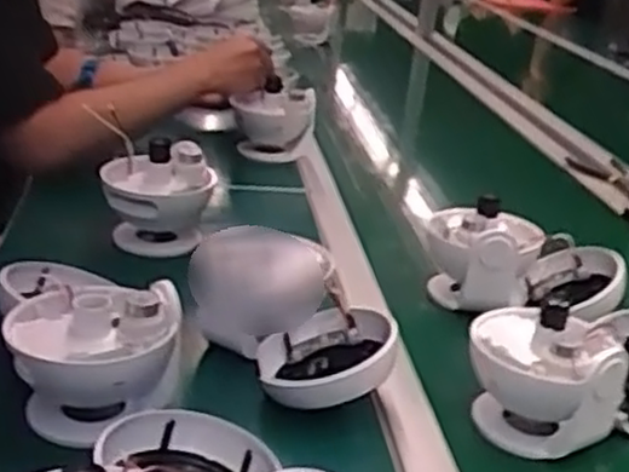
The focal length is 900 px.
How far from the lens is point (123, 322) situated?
2.128ft

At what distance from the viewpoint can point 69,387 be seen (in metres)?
0.622

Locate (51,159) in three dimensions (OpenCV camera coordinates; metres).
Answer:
(-0.322, -0.094, 1.113)

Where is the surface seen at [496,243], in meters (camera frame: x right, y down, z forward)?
(0.176, 0.008, 0.860)

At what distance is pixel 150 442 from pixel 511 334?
308 millimetres

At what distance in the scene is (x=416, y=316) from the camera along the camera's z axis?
35.76 inches

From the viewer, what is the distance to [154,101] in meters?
1.268

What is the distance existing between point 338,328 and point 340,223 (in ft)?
1.177

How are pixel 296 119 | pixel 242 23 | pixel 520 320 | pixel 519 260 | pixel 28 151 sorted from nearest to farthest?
1. pixel 520 320
2. pixel 519 260
3. pixel 28 151
4. pixel 296 119
5. pixel 242 23

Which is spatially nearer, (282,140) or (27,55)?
(27,55)

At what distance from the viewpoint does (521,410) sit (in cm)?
68.0

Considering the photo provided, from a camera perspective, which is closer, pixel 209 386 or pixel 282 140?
pixel 209 386

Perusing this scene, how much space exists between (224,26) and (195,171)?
1196 mm

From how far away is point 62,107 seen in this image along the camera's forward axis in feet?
3.417

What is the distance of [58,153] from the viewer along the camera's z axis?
43.25 inches

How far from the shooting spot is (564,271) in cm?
90.7

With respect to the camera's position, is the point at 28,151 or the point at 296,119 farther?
the point at 296,119

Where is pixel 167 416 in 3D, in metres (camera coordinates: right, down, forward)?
(-0.099, 0.122, 0.608)

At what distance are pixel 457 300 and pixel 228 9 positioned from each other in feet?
4.527

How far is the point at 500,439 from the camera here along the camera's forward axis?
0.695 m

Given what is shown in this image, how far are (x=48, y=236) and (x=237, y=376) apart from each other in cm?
54.7

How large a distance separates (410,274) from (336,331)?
34.3 centimetres

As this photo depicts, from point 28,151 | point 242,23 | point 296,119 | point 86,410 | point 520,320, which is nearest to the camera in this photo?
point 86,410
